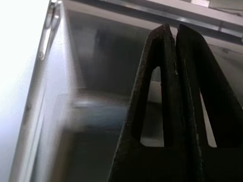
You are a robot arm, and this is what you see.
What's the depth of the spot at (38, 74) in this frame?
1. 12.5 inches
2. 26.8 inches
2
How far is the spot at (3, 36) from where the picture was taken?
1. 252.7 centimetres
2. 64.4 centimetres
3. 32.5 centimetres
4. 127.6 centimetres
2
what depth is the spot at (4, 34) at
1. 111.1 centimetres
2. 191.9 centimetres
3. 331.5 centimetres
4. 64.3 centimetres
4
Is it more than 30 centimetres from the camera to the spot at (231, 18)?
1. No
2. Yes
2
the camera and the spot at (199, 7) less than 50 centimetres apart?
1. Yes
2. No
2
